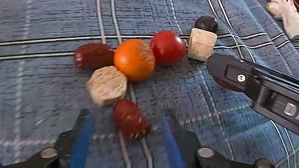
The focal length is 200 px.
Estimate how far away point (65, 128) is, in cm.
12.5
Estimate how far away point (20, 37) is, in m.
0.161
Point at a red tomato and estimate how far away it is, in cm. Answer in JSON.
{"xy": [167, 47], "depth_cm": 16.0}
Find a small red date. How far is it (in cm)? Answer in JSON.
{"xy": [130, 120], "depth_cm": 12.3}
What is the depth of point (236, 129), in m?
0.150
